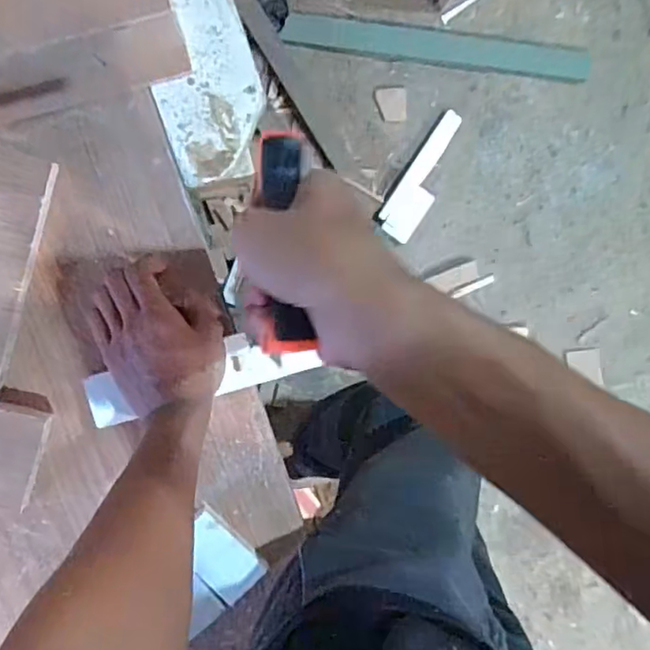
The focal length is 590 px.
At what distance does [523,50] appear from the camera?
1224 mm

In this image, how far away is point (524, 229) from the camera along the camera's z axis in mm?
1277

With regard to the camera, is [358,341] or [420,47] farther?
[420,47]

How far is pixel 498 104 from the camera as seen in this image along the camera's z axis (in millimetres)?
1236

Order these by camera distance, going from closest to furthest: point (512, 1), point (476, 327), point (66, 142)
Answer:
point (476, 327)
point (66, 142)
point (512, 1)

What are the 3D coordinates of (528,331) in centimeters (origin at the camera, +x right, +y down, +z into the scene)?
(44.6, 1.5, 129.8)

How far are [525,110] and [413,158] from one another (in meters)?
0.261

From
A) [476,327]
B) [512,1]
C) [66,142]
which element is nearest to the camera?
[476,327]

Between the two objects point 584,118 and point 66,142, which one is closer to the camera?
point 66,142

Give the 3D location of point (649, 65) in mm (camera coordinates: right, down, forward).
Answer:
(675, -541, 1234)

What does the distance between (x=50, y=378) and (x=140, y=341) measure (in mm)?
116

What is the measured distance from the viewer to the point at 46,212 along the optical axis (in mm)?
484

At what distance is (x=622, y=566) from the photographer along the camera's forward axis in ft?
0.723

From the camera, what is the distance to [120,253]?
506 millimetres

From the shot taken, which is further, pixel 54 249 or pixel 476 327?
pixel 54 249

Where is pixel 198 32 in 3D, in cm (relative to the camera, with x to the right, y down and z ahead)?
(-10.4, -23.9, 48.6)

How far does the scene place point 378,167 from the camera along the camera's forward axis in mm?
1225

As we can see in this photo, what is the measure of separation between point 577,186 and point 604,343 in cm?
35.2

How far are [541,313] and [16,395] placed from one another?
109.9cm

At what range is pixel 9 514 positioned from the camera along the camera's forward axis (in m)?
0.516

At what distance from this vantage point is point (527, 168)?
125.9 cm

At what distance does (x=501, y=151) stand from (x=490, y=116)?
0.245ft

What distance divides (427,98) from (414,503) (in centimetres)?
95.0
